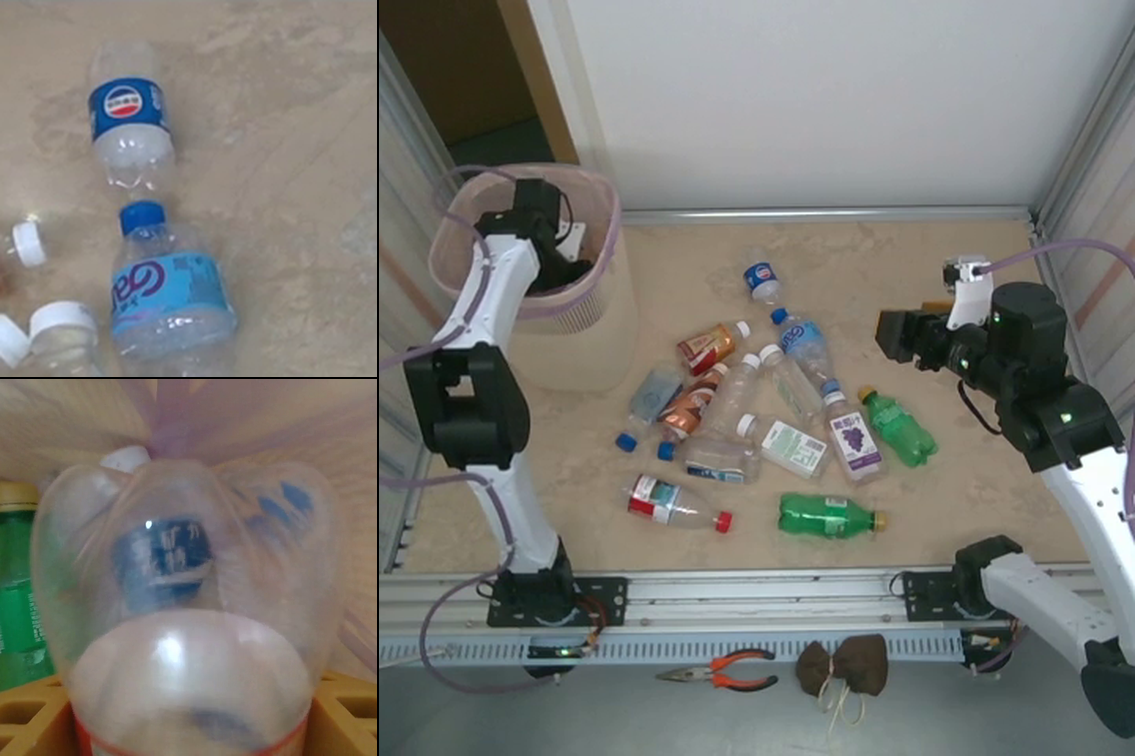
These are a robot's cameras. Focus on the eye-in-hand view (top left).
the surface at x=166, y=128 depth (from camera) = 512 mm
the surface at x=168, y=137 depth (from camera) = 511 mm
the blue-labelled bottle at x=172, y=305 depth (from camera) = 414 mm
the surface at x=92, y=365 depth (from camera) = 416 mm
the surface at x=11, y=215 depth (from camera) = 542 mm
